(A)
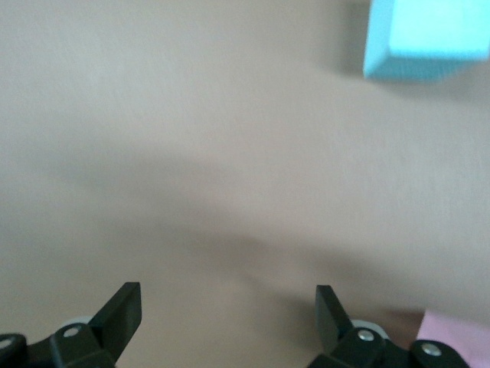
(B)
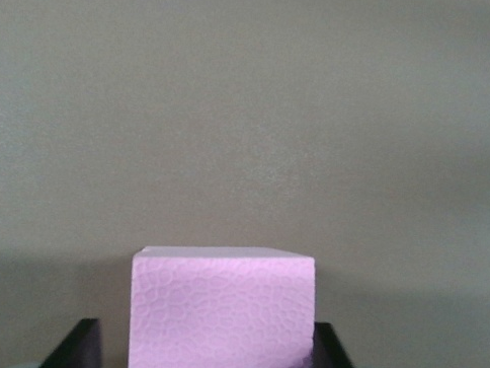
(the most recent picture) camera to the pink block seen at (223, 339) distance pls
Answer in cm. 12.4 cm from the camera.
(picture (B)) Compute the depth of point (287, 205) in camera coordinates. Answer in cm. I'd say 19.3 cm.
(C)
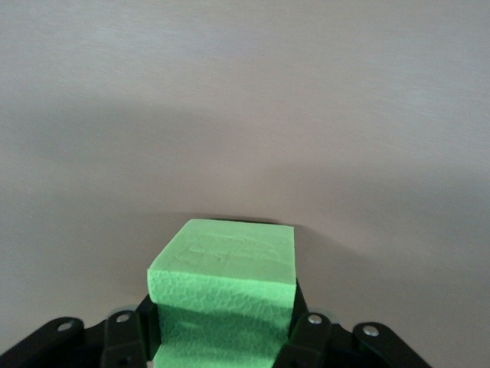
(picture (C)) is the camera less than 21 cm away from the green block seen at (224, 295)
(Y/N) Y
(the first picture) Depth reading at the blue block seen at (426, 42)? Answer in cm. Depth: 18.8 cm.
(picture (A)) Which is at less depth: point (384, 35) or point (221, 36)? Point (384, 35) is nearer the lens.
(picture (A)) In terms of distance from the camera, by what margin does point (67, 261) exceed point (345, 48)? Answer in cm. Estimated 4.0 cm.
